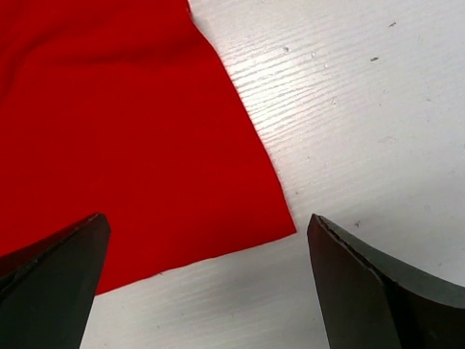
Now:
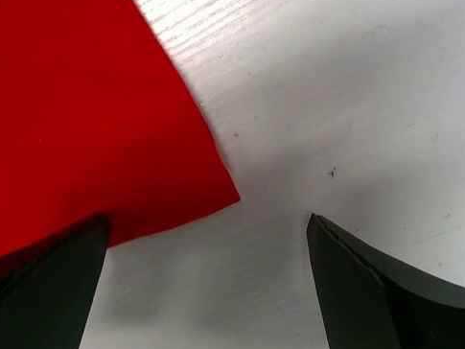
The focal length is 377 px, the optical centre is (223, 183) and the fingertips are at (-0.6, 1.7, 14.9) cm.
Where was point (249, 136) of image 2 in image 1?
[305, 194]
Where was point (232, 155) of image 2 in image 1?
[293, 205]
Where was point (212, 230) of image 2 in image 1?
[274, 253]
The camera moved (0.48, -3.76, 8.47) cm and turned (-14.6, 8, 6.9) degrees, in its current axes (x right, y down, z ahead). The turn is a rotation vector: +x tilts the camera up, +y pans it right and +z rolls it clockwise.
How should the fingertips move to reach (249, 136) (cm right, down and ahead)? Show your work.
Match in image 1: (305, 194)
Lens distortion: small
Without the rotation = (305, 194) rotated by (14.6, -8, -6.9) degrees = (247, 90)
Shift in y = 90 - 136 = -46 px
Pixels from centre = 90 - 183 = -93 px
Depth = (focal length * move down - pixels from centre * move ahead) / shift = (377 * (-3.76) - (-93) * 8.47) / (-46) = (-1417.52 - (-787.71)) / (-46) = -629.81 / (-46) = 13.7 cm
Right of the camera = (x - centre x) * depth / focal length = (249 - 223) * 13.7 / 377 = 0.9 cm
Down from the camera = (y - centre y) * depth / focal length = (136 - 183) * 13.7 / 377 = -1.7 cm
From the fingertips = (right, down, depth) - fingertips = (0.9, -1.7, 13.7) - (-0.6, 1.7, 14.9) = (1.5, -3.4, -1.2) cm
Is that point where the fingertips would close? no
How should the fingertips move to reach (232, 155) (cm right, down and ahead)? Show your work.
Match in image 1: (293, 205)
Lens distortion: small
Without the rotation = (293, 205) rotated by (14.6, -8, -6.9) degrees = (237, 103)
Shift in y = 103 - 155 = -52 px
Pixels from centre = 103 - 183 = -80 px
Depth = (focal length * move down - pixels from centre * move ahead) / shift = (377 * (-3.76) - (-80) * 8.47) / (-52) = (-1417.52 - (-677.6)) / (-52) = -739.92 / (-52) = 14.2 cm
Right of the camera = (x - centre x) * depth / focal length = (232 - 223) * 14.2 / 377 = 0.3 cm
Down from the camera = (y - centre y) * depth / focal length = (155 - 183) * 14.2 / 377 = -1.1 cm
From the fingertips = (right, down, depth) - fingertips = (0.3, -1.1, 14.2) - (-0.6, 1.7, 14.9) = (0.9, -2.8, -0.7) cm
Is that point where the fingertips would close? no
